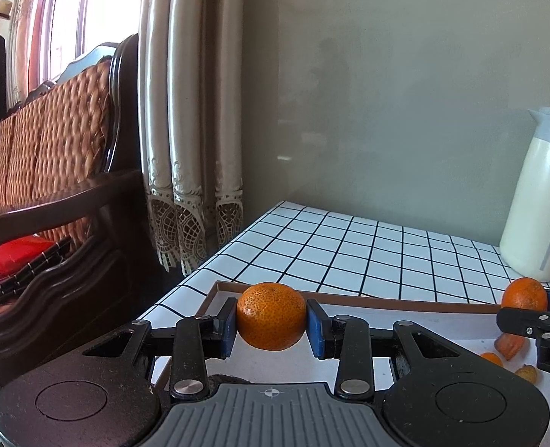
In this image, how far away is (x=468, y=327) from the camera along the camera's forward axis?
8.42 inches

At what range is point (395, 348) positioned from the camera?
0.276ft

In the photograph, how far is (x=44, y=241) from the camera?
0.609 metres

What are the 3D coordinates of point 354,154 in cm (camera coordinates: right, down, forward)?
(14.8, -13.0, 50.7)

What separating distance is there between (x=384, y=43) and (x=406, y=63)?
0.180 feet

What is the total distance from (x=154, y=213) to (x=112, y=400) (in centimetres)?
54.3

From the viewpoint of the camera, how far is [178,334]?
86 mm

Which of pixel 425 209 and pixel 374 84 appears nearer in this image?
pixel 374 84

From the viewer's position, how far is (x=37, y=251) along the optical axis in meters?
0.559

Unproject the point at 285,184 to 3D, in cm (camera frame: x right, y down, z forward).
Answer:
(2.1, -8.0, 58.5)

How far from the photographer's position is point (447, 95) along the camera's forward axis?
39.6 cm

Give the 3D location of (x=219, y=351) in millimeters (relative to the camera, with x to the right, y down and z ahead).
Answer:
(-21, 49, 99)

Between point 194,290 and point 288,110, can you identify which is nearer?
point 194,290

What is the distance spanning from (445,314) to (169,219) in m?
0.499

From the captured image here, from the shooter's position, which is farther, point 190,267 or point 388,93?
point 190,267

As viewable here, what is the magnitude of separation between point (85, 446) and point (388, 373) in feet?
0.743

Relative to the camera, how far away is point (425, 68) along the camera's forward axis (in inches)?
15.54

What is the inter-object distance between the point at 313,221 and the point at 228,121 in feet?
0.789

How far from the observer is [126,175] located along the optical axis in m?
0.536

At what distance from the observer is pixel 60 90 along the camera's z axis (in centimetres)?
62.0

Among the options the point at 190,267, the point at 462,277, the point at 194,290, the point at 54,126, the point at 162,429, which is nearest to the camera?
the point at 162,429

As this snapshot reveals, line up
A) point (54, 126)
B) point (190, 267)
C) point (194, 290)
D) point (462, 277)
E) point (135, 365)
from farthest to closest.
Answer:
point (54, 126) > point (190, 267) > point (462, 277) > point (194, 290) > point (135, 365)

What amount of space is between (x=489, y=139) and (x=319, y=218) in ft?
1.175
